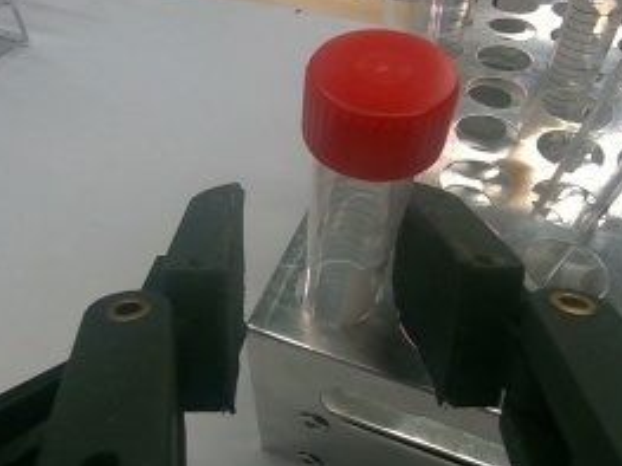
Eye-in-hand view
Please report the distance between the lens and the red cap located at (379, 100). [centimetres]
6.5 cm

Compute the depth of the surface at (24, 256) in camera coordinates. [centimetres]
21.3 cm

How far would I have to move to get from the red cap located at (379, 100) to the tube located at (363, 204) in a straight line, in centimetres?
1.9 cm

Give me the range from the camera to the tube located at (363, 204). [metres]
0.079 m

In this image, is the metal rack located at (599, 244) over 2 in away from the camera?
yes

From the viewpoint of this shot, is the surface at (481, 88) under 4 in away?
no

